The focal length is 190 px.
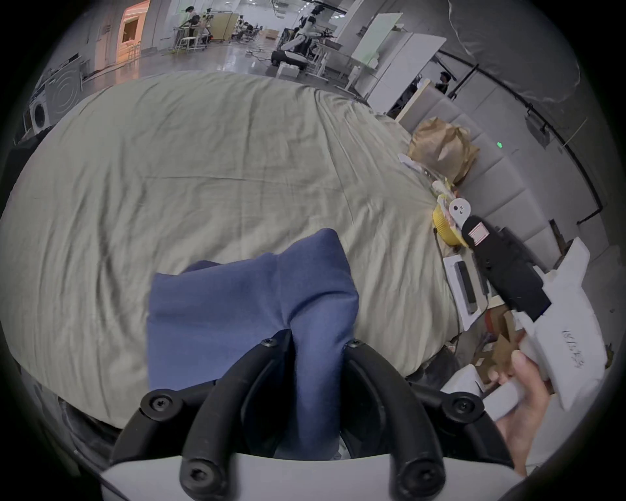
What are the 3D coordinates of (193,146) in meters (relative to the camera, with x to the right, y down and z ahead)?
(-0.232, -0.203, 0.273)

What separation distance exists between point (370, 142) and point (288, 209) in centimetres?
47.2

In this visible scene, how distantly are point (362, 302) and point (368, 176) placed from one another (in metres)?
0.327

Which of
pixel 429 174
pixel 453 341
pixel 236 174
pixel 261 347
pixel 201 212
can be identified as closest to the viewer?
pixel 261 347

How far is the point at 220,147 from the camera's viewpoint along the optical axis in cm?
29.7

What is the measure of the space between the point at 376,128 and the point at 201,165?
72.6cm

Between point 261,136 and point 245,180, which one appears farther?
point 261,136

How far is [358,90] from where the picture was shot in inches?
109.76

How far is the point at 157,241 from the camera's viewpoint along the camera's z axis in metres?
0.190

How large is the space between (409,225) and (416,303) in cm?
20.1

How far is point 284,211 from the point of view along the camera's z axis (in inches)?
11.40

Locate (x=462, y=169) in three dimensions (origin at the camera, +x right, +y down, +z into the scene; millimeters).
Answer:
(622, -340, 561)

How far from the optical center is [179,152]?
256 millimetres

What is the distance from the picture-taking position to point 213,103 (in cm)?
35.7

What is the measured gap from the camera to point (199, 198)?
23.9 centimetres

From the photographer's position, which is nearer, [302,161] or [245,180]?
[245,180]

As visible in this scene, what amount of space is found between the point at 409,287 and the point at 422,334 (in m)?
0.098

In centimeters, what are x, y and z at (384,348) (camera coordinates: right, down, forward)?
(11.1, 15.1, 25.1)

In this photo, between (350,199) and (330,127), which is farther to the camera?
(330,127)

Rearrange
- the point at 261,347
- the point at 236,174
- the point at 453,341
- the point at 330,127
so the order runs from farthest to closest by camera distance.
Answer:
1. the point at 330,127
2. the point at 453,341
3. the point at 236,174
4. the point at 261,347

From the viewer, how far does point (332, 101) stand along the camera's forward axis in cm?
65.0

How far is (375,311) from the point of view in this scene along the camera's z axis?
27.5 cm

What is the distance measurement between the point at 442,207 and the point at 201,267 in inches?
23.30
